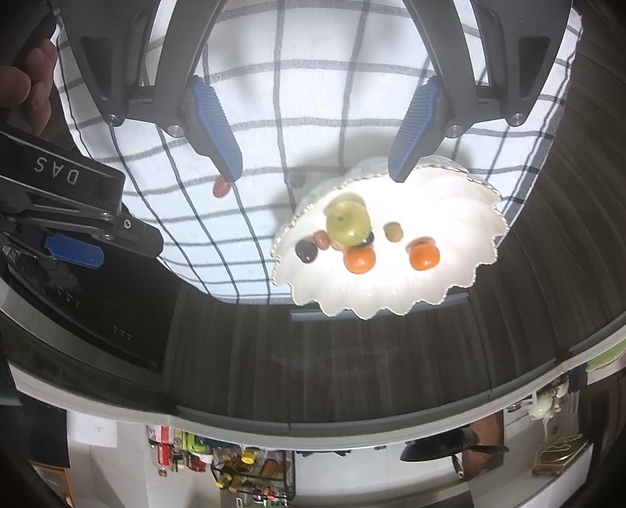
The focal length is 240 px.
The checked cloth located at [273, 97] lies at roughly 17.3 centimetres from the camera.
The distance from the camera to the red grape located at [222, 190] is 23.4 centimetres.
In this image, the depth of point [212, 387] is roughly 55.8 centimetres.
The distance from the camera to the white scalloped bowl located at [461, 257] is 29.8 centimetres.
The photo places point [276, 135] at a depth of 20.4 centimetres.
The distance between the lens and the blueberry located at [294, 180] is 23.1 centimetres.
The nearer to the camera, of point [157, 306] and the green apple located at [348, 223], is the green apple located at [348, 223].
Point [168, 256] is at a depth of 33.9 centimetres.
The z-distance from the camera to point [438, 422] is 42.9 centimetres.
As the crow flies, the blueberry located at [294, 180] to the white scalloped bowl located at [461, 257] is 25.1 centimetres.
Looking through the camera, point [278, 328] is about 67.4 centimetres away.
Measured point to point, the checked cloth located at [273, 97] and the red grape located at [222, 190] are 11.0 centimetres apart.
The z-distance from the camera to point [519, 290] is 63.5 centimetres.
